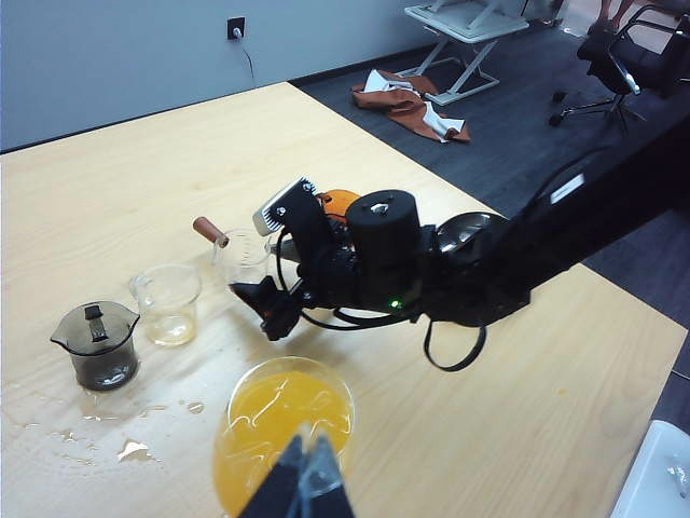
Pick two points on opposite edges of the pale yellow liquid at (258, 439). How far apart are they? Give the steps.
Physical size ≈ 7.4 cm
Edge pixels: (213, 464), (338, 396)
Apparent size = √((338 − 213)² + (464 − 396)²) = 142 px
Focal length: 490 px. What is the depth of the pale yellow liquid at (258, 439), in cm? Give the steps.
Depth = focal length × physical size ÷ apparent size = 490 × 7.4 ÷ 142 = 25.5 cm
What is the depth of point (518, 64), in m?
3.811
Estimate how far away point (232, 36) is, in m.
2.267
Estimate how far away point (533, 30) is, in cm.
439.5
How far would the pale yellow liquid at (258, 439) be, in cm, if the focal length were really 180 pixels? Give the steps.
Depth = focal length × physical size ÷ apparent size = 180 × 7.4 ÷ 142 = 9.4 cm
